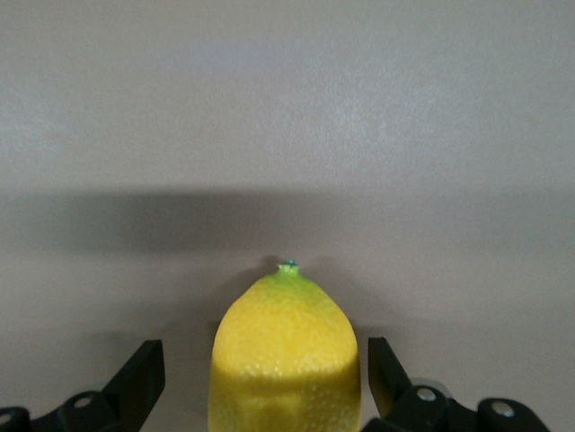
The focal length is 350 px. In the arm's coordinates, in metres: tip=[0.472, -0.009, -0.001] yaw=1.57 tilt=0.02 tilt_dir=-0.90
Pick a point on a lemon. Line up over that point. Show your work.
Lemon: at (284, 373)
Spot straight below the gripper: (266, 344)
Error right in the image ≈ 0.010 m
Error up in the image ≈ 0.014 m, ignoring height (the point only appears below the landing spot because of the viewpoint)
Image right, in the arm's axes = (cos(yaw), sin(yaw)) = (cos(1.57), sin(1.57)) = (0.001, 1.000)
Image up, in the arm's axes = (-sin(yaw), cos(yaw)) = (-1.000, 0.001)
Move = error right × image right + error up × image up = 0.010 × (0.001, 1.000) + 0.014 × (-1.000, 0.001) = (-0.014, 0.010) m
New position = tip + move = (0.472, -0.009) + (-0.014, 0.010) = (0.458, 0.001) m
Distance to move = √((-0.014)² + 0.010²) = 0.017 m
Already lined up (within 0.02 m)? 0.017 < 0.02, so yes
